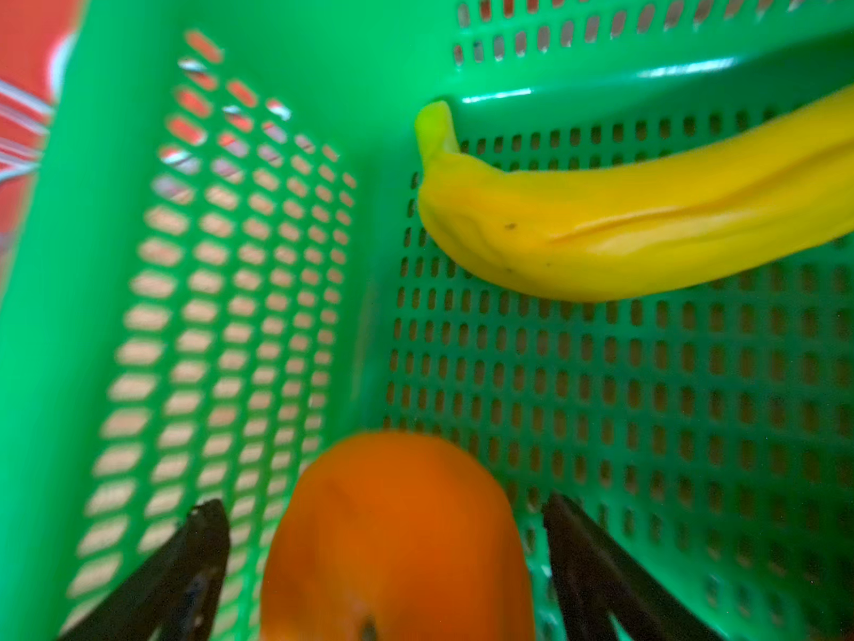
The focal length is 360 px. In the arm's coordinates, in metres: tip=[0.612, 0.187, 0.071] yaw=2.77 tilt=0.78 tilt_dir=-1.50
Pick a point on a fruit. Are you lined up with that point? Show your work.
Fruit: pixel (398, 557)
Spot straight below the gripper: (385, 515)
Gap right in the picture ~ 0.009 m
Gap up in the picture ~ -0.003 m
Picture right, in the arm's axes = (cos(yaw), sin(yaw)) = (cos(2.77), sin(2.77)) = (-0.932, 0.363)
Picture up, in the arm's axes = (-sin(yaw), cos(yaw)) = (-0.363, -0.932)
Move = gap right * picture right + gap up * picture up = 0.009 * (-0.932, 0.363) + (-0.003) * (-0.363, -0.932) = (-0.007, 0.006) m
Goal = tip + move = (0.612, 0.187) + (-0.007, 0.006) = (0.605, 0.193) m
Length of the move = sqrt((-0.007)**2 + 0.006**2) = 0.009 m
Lined up (within 0.02 m)? 0.009 < 0.02, so yes
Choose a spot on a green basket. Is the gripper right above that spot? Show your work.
Green basket: pixel (238, 312)
Spot straight below the gripper: (385, 515)
Gap right in the picture ~ -0.041 m
Gap up in the picture ~ 0.052 m
Picture right, in the arm's axes = (cos(yaw), sin(yaw)) = (cos(2.77), sin(2.77)) = (-0.932, 0.363)
Picture up, in the arm's axes = (-sin(yaw), cos(yaw)) = (-0.363, -0.932)
Move = gap right * picture right + gap up * picture up = -0.041 * (-0.932, 0.363) + 0.052 * (-0.363, -0.932) = (0.019, -0.063) m
Goal = tip + move = (0.612, 0.187) + (0.019, -0.063) = (0.631, 0.124) m
Length of the move = sqrt(0.019**2 + (-0.063)**2) = 0.066 m
Lined up (within 0.02 m)? 0.066 >= 0.02, so no
